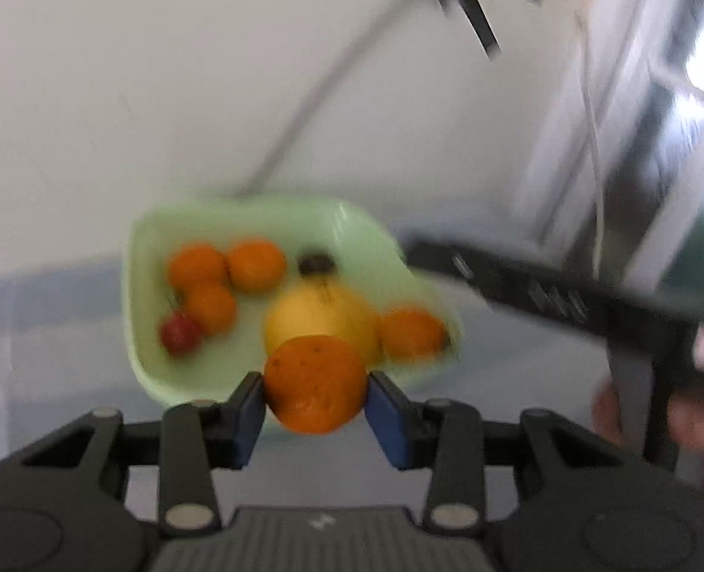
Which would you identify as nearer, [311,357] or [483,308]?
[311,357]

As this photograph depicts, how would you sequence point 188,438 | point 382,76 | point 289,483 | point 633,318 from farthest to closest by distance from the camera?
point 382,76 → point 289,483 → point 633,318 → point 188,438

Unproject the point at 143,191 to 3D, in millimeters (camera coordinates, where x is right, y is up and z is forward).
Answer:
(-150, 68, 293)

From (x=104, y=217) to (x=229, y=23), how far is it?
0.535ft

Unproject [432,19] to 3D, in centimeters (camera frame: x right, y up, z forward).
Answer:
(7.1, 22.4, 32.6)

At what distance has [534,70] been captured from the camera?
1.414 ft

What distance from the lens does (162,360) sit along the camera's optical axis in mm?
218

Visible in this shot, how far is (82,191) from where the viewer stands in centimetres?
26.4

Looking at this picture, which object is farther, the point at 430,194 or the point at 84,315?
the point at 430,194

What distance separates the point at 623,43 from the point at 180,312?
1.805ft

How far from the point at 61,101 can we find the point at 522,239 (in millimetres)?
454

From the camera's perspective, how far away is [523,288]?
0.162 meters

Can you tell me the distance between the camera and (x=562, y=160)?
1.647 ft

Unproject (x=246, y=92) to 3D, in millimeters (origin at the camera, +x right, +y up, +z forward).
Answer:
(-73, 137, 289)

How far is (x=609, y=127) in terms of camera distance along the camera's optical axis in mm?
468

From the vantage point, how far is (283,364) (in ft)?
0.461

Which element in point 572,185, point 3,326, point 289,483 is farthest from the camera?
point 572,185

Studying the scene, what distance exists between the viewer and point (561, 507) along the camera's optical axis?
0.060 m

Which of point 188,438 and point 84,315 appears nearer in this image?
point 188,438

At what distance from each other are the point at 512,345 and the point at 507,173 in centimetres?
28.2

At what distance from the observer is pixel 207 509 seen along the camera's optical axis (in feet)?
0.196

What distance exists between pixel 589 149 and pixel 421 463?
1.767 feet

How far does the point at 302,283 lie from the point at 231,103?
0.139 m
